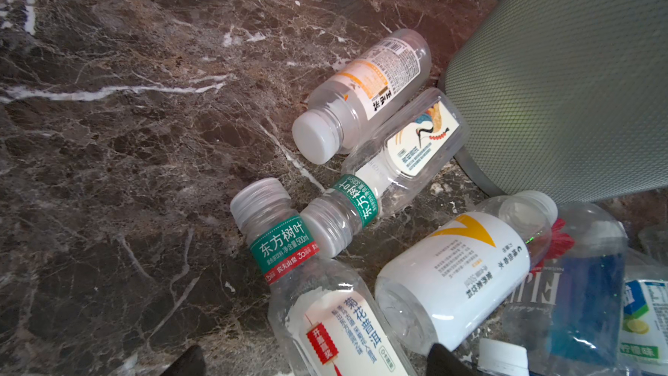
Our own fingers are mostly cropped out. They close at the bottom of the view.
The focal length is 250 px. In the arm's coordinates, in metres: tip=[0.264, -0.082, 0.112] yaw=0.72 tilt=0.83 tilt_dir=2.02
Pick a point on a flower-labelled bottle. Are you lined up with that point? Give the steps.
Flower-labelled bottle: at (350, 347)
Spot straight below the gripper: (283, 341)
Offset right in the picture ≈ 0.034 m
Offset up in the picture ≈ -0.002 m
Picture right, in the arm's axes = (cos(yaw), sin(yaw)) = (cos(0.72), sin(0.72)) = (0.752, 0.659)
Picture up, in the arm's axes = (-sin(yaw), cos(yaw)) = (-0.659, 0.752)
Move = offset right × picture right + offset up × picture up = 0.034 × (0.752, 0.659) + (-0.002) × (-0.659, 0.752) = (0.027, 0.021) m
Goal = tip + move = (0.264, -0.082) + (0.027, 0.021) = (0.291, -0.061) m
Length of the move = √(0.027² + 0.021²) = 0.034 m
Lined up (within 0.02 m)? 0.034 ≥ 0.02, so no
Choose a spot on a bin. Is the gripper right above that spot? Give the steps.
Bin: at (565, 93)
Spot straight below the gripper: (283, 341)
Offset right in the picture ≈ 0.207 m
Offset up in the picture ≈ 0.164 m
Picture right, in the arm's axes = (cos(yaw), sin(yaw)) = (cos(0.72), sin(0.72)) = (0.752, 0.659)
Picture up, in the arm's axes = (-sin(yaw), cos(yaw)) = (-0.659, 0.752)
Move = offset right × picture right + offset up × picture up = 0.207 × (0.752, 0.659) + 0.164 × (-0.659, 0.752) = (0.048, 0.260) m
Goal = tip + move = (0.264, -0.082) + (0.048, 0.260) = (0.312, 0.178) m
Length of the move = √(0.048² + 0.260²) = 0.264 m
Lined up (within 0.02 m)? 0.264 ≥ 0.02, so no
